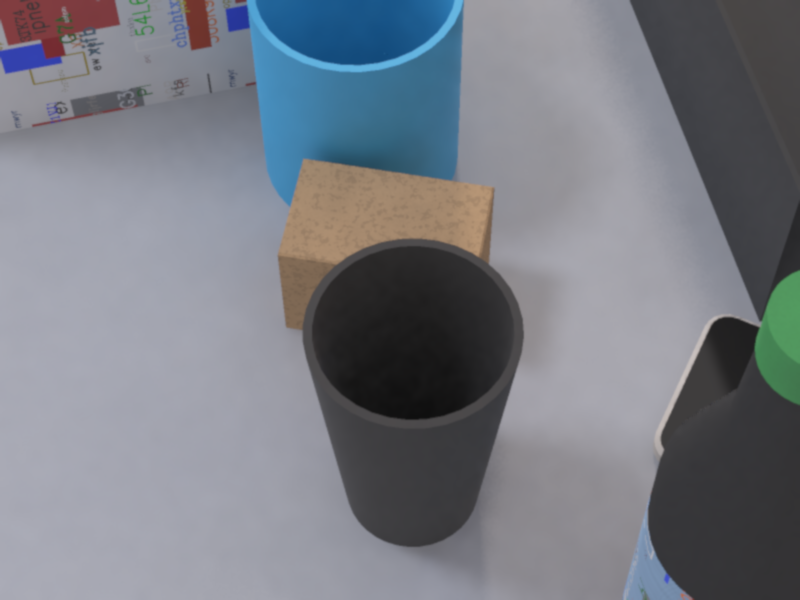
1. What's the range from the camera to the cup at [412, 364]?
Approximately 0.623 m
2. Checking: how far is pixel [635, 504] from my camera right now?
Approximately 0.644 m
3. Is pixel [416, 431] farther from the camera than pixel [396, 135], or is it the other way around?
Pixel [396, 135]
4. How far back from the lens is pixel [83, 89]?
Approximately 0.724 m
5. Find the distance between pixel [435, 171] and the camera.
Approximately 0.696 m
